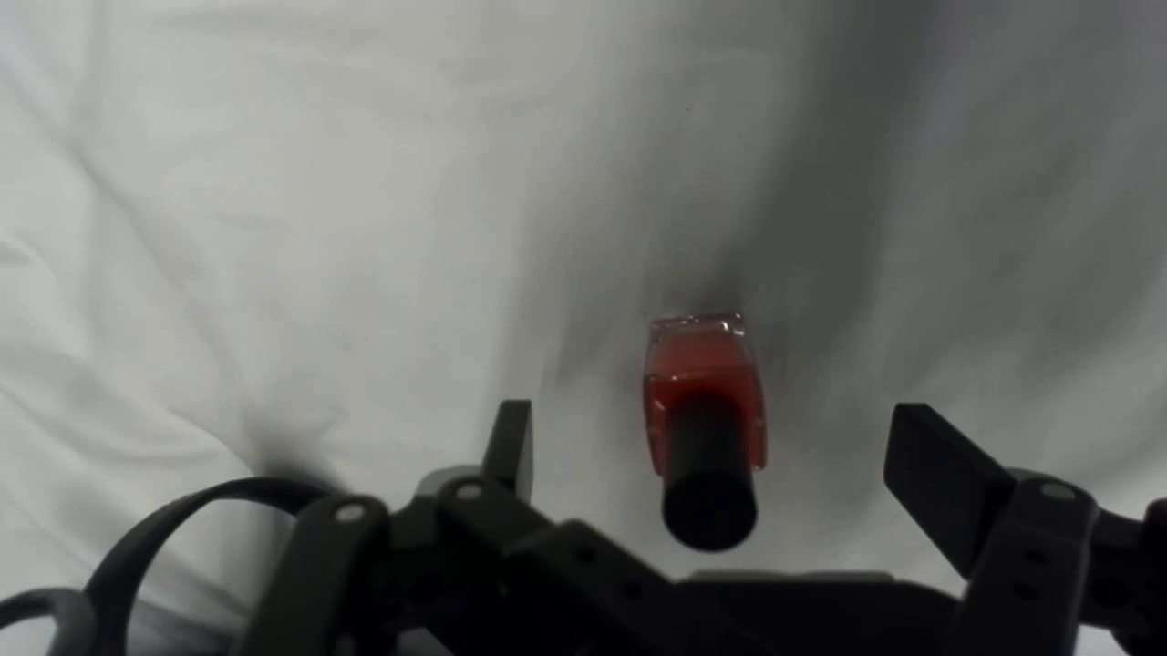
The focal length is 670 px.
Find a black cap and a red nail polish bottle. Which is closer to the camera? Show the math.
Black cap: pixel (711, 507), depth ≈ 12.3 cm
Red nail polish bottle: pixel (703, 385), depth ≈ 15.3 cm
Compare the depths: 12.3 < 15.3
Closer: black cap
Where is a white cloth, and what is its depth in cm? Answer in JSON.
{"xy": [366, 208], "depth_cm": 19.3}
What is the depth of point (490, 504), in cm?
11.2
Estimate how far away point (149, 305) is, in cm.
21.2
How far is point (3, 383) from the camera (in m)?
0.226
